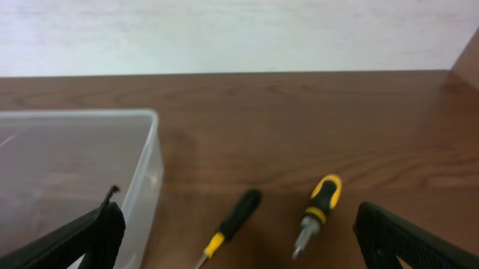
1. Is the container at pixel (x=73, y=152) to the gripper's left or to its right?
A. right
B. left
B.
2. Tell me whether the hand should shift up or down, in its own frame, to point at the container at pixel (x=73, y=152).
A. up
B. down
B.
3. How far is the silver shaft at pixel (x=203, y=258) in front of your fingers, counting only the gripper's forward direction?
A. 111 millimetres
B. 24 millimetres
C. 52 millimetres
A.
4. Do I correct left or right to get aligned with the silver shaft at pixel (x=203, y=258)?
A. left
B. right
A.
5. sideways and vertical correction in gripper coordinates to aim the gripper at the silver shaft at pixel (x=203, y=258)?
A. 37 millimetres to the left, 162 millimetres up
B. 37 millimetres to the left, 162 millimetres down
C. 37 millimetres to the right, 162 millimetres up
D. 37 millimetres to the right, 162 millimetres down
B.
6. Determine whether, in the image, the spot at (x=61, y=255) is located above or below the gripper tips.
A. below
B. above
A.
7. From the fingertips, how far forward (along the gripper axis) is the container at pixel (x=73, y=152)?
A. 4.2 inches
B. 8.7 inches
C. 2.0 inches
B.
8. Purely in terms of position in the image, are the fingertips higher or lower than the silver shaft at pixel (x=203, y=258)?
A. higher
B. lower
A.
